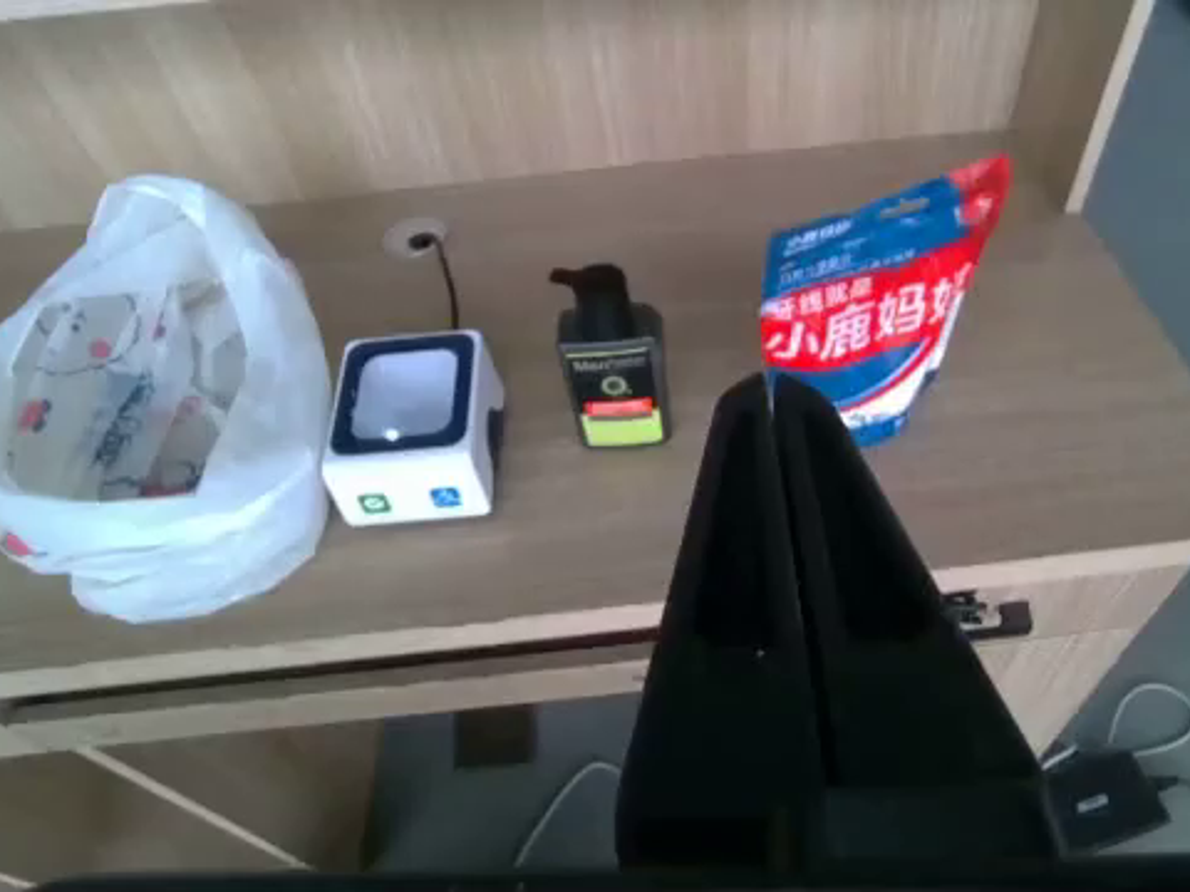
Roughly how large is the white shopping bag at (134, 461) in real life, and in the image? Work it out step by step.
Physical span ~ 24.4 cm
Endpoints: (43, 573), (293, 269)
Apparent span = sqrt((293 - 43)**2 + (573 - 269)**2) = 394 px
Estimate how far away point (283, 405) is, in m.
0.50
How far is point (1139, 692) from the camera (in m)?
1.41
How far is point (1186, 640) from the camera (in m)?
1.46
